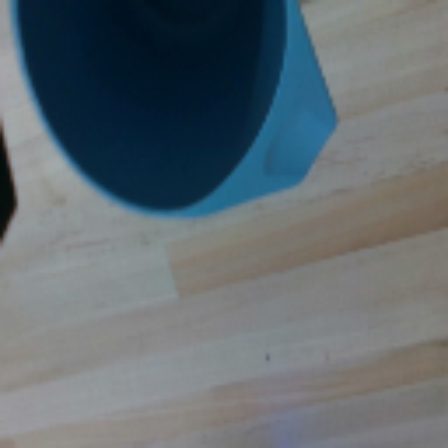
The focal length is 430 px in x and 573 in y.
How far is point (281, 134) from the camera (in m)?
0.137
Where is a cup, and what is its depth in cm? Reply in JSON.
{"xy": [159, 96], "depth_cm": 17.8}
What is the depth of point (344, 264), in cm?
27.8
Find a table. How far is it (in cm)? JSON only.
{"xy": [264, 334], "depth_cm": 30.6}
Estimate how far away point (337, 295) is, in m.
0.290
